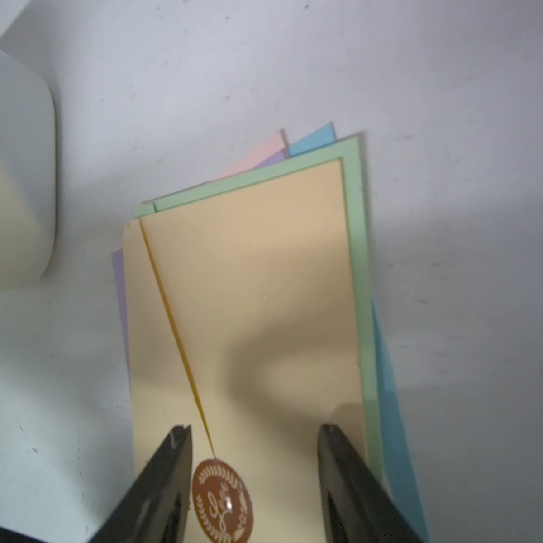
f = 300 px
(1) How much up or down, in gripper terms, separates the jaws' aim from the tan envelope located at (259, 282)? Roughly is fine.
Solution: Offset is 3 cm up.
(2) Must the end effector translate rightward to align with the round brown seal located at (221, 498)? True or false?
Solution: False.
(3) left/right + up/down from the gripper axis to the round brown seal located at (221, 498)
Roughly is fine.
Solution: In the gripper's frame, pointing the fingers straight at the round brown seal located at (221, 498) calls for a shift of 1 cm left and 4 cm down.
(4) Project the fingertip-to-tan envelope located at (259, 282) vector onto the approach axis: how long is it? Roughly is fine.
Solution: The tan envelope located at (259, 282) is 4 cm ahead.
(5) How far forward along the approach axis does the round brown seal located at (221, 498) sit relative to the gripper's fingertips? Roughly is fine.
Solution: The round brown seal located at (221, 498): 1 cm.
